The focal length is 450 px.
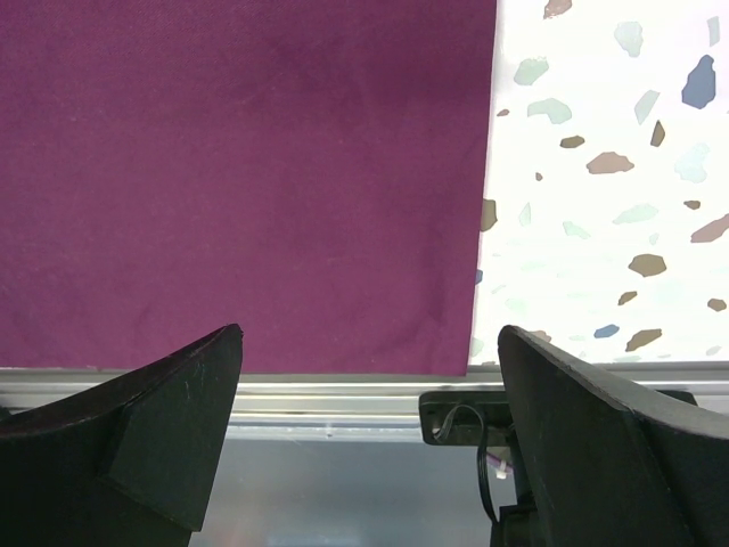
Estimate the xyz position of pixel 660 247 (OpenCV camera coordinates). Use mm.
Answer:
(154, -18, 239)

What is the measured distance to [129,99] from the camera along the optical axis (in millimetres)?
205

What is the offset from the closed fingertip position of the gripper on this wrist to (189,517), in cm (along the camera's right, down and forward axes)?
(-4.3, 3.9, -4.3)

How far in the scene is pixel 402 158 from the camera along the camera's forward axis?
0.703ft

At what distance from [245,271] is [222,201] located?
0.169 feet

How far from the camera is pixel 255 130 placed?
0.690 ft

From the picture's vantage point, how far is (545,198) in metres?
0.225

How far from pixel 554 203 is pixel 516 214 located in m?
0.019

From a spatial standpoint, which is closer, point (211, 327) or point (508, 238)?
point (508, 238)

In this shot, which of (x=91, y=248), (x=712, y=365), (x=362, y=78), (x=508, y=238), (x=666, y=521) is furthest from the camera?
(x=712, y=365)

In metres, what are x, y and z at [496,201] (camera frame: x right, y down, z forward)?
(0.063, -0.041, 0.229)

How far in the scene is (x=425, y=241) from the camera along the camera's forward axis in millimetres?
247

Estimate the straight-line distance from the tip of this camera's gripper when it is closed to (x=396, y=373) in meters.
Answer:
0.193

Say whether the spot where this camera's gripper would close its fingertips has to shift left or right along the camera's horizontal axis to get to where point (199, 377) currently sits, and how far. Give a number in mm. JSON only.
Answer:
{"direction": "left", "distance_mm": 42}

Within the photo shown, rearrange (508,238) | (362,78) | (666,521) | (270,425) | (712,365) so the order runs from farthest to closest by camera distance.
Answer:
(270,425) > (712,365) > (508,238) > (362,78) > (666,521)

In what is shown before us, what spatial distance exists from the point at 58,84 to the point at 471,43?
0.185m

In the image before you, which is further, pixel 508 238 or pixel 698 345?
pixel 698 345

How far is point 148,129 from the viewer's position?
0.214m

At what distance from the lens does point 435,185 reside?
0.223 metres

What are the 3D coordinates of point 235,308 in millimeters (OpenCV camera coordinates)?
(-93, 18, 300)

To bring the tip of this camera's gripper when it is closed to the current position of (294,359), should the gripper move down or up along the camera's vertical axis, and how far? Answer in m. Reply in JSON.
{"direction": "down", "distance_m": 0.041}

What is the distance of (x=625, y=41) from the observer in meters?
0.173

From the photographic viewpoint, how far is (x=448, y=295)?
275 mm

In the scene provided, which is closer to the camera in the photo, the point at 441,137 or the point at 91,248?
the point at 441,137

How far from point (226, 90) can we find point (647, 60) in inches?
6.96

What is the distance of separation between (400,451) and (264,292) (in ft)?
0.741

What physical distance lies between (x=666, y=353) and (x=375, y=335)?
196 mm
